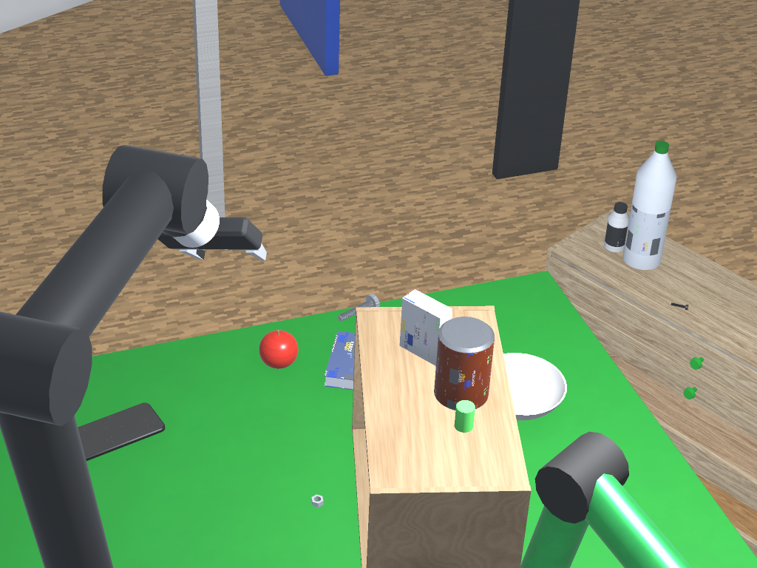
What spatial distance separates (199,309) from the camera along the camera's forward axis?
3.832 m

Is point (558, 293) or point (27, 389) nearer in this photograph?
point (27, 389)

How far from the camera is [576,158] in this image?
4.506 meters

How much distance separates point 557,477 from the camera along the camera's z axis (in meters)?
1.520

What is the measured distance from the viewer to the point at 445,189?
433.8cm

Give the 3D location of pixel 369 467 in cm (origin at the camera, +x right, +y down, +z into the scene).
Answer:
(-1.1, 23.5, 182.8)

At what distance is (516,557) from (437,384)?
249 mm

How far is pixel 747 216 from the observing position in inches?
168.52

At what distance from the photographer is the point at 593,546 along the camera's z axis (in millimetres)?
2059

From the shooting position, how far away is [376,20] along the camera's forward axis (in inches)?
205.31

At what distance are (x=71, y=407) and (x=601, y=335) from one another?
2108 mm

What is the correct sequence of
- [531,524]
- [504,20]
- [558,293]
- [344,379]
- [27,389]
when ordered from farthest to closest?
[504,20] > [558,293] > [344,379] > [531,524] > [27,389]

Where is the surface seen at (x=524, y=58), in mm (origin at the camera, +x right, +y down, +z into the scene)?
(424, -654, 4156)

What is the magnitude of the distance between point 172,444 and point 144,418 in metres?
0.070

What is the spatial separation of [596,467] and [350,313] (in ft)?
3.188

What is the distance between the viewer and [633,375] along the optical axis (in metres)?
3.390

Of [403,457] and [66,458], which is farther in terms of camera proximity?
[403,457]
